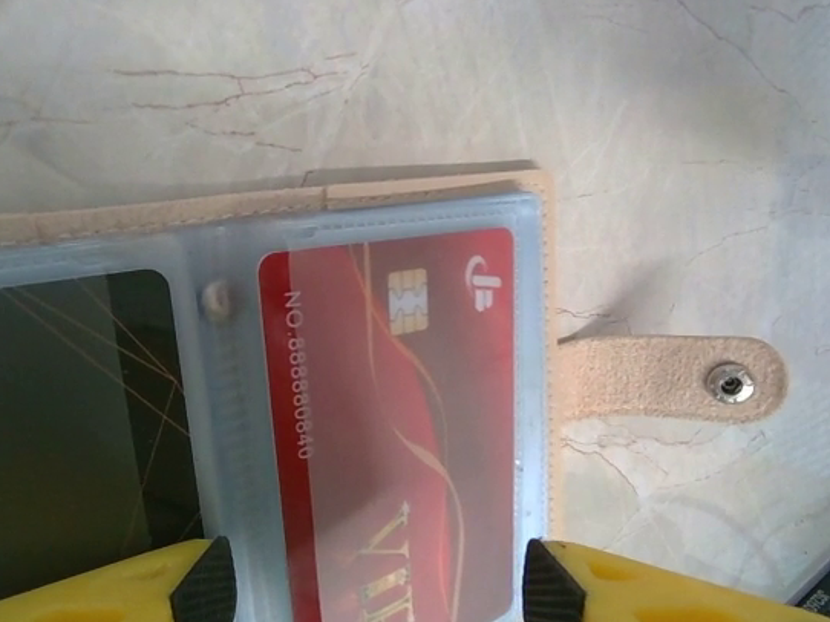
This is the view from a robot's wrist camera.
Approach-axis distance from fingertips to the red credit card @ <388, 334>, please. Approx. 25 mm.
What horizontal-and-vertical displacement aligns the gripper with the red credit card @ <388, 334>? The move is 2 mm right and 29 mm up.
